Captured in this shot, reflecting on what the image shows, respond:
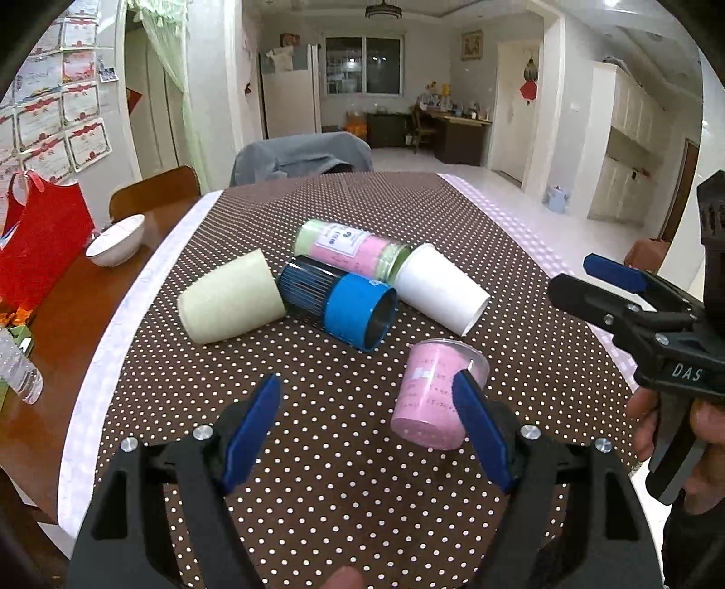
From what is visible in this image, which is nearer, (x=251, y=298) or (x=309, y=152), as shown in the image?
(x=251, y=298)

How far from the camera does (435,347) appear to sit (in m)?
0.203

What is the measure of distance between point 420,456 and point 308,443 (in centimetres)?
8.9

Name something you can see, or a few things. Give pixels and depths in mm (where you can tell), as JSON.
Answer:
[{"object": "pink plastic cup", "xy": [433, 399], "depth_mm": 174}, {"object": "red bag", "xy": [39, 240]}, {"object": "dotted brown tablecloth", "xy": [363, 453], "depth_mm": 195}, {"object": "clear bottle", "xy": [18, 367]}, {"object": "pink-and-green cup", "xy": [349, 247], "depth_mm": 300}, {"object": "blue metal cup", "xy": [338, 301], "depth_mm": 242}]

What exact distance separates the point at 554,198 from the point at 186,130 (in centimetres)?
360.7

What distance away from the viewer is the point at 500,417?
0.077 metres

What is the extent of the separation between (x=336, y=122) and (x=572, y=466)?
16.845 ft

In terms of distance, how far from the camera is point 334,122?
4.050 metres

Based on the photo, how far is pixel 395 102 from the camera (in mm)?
3936

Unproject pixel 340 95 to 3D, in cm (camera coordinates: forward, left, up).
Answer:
(374.7, 40.3, 351.9)

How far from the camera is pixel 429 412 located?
0.554 feet

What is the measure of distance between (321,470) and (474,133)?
4.232m

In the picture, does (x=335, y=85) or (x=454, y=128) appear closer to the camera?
(x=454, y=128)

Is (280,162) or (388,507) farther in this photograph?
(280,162)

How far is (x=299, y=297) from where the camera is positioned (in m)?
0.260

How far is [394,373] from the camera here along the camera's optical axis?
0.834 ft

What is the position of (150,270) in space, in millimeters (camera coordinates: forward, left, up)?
(383, 375, 58)

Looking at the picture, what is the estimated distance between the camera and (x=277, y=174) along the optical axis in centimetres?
82.9
